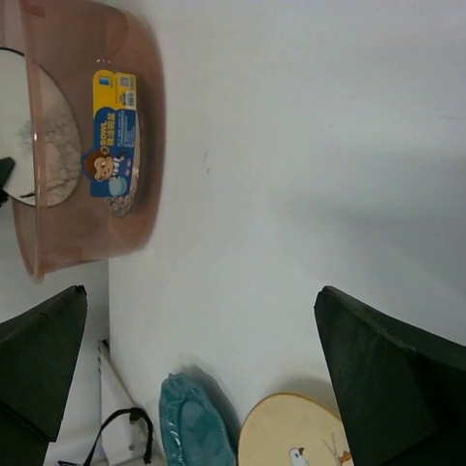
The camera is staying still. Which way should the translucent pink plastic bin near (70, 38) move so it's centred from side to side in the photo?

right

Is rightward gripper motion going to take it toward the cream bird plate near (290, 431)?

Yes

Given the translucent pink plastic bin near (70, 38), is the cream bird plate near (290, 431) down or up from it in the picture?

down

